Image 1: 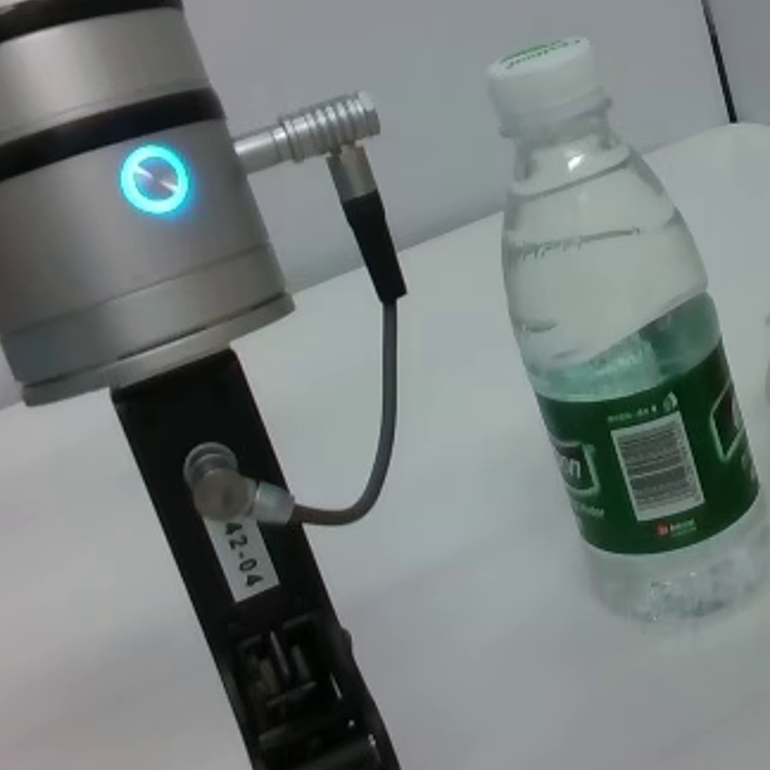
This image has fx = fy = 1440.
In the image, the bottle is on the right.
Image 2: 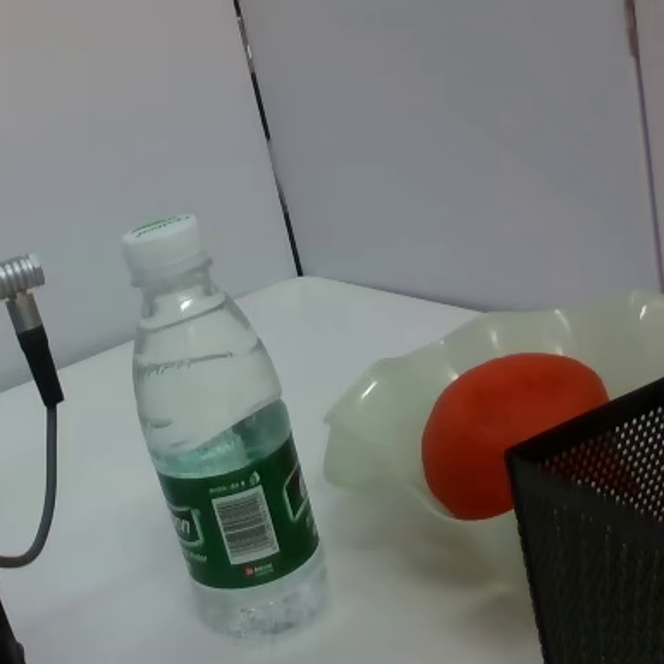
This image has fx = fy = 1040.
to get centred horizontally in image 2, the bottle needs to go right.
